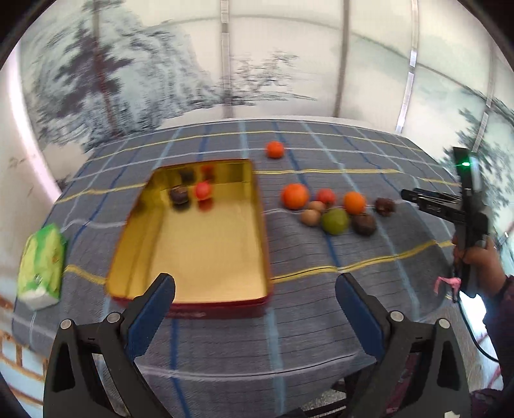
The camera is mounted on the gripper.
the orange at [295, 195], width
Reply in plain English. About 4.3 centimetres across.
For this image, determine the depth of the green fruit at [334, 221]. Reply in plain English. Roughly 25.4 centimetres from the viewpoint.
